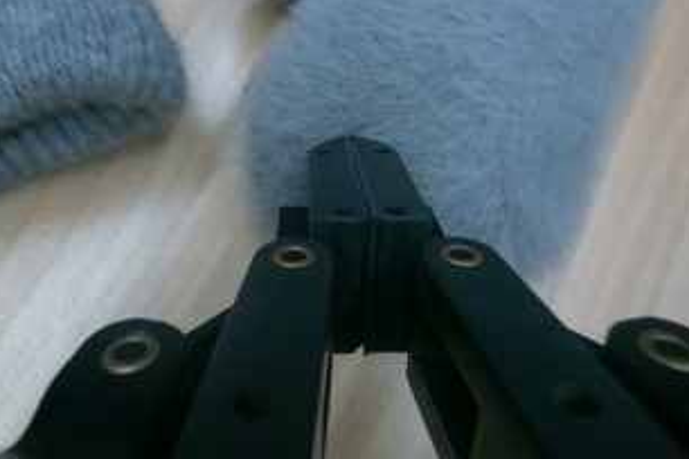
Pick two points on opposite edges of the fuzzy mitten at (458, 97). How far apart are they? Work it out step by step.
Actual size ≈ 10.2 cm
Edge pixels: (248, 97), (620, 97)
Size in the image = 620 - 248 = 372 px
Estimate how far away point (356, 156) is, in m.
0.102
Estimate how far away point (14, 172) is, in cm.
10.7
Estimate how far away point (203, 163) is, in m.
0.122
